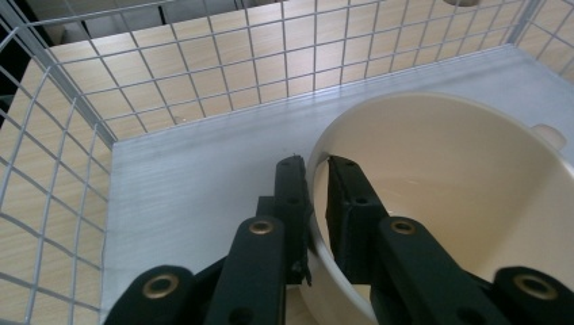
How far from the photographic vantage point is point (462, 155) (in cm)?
15.7

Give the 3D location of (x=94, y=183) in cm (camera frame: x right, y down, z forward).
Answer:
(-15.0, 1.6, 22.7)

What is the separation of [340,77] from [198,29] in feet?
0.683

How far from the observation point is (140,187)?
214mm

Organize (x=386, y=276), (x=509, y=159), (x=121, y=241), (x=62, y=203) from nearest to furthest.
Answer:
(x=386, y=276) → (x=509, y=159) → (x=62, y=203) → (x=121, y=241)

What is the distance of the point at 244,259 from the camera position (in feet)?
0.200

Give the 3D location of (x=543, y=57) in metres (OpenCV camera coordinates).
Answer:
(0.264, -0.109, 0.301)

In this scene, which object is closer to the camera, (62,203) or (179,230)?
(62,203)

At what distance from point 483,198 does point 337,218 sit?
11.1cm

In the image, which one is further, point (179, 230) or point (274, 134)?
point (274, 134)

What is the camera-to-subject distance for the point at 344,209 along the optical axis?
0.263ft

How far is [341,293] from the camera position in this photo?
76 mm

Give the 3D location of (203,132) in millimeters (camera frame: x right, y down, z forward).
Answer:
(-69, -26, 244)

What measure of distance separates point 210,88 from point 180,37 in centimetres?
11.2

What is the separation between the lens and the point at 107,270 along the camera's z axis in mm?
179

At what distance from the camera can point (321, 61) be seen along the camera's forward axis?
1.009 ft

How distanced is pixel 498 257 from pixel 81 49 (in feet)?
1.473

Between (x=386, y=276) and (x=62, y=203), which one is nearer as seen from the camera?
(x=386, y=276)

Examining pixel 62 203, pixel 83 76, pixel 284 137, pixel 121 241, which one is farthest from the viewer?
pixel 83 76

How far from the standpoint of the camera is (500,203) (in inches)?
5.67

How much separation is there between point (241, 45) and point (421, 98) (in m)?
0.251

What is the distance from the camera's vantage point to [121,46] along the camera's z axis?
0.343 meters

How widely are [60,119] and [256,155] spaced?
0.667ft
